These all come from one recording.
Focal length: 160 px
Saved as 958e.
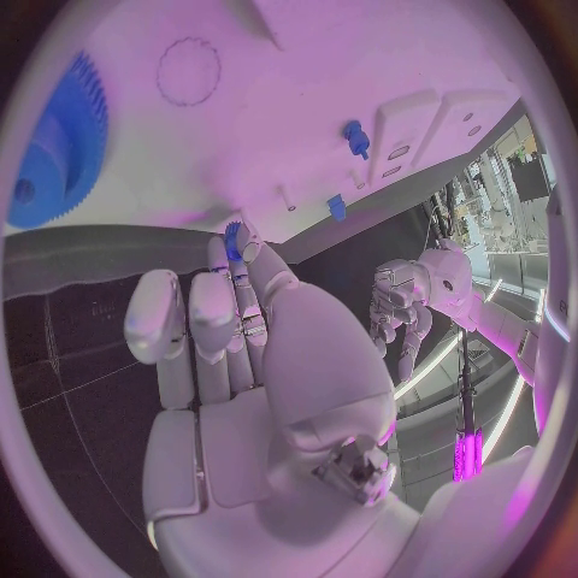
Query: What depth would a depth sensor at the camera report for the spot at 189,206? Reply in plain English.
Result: That's 4.0 inches.
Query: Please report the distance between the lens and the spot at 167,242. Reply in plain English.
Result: Maybe 5.7 inches.
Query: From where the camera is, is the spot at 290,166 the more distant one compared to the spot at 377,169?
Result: no
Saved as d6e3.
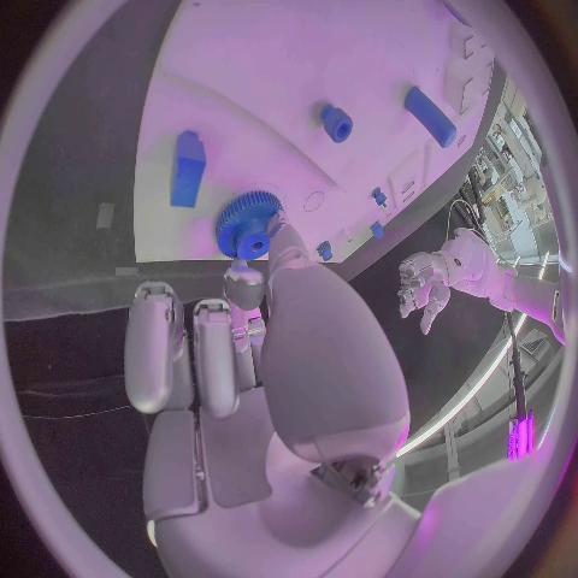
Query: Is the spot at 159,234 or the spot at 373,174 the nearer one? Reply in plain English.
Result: Pretty sure it's the spot at 159,234.
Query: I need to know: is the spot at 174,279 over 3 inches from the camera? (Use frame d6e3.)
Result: yes
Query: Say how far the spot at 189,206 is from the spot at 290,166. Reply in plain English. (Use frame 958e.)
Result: Roughly 3.2 inches in a straight line.
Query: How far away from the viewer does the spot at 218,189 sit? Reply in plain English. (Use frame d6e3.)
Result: It's roughly 3.8 inches from the lens.
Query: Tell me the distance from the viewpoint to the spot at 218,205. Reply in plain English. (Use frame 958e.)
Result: Somewhere near 4.7 inches.
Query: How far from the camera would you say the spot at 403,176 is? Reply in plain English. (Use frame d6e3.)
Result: Close to 6.2 inches.
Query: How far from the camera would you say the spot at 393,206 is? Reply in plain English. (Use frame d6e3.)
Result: Somewhere near 9.3 inches.
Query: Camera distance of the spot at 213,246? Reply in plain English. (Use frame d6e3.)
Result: 5.6 inches, roughly.
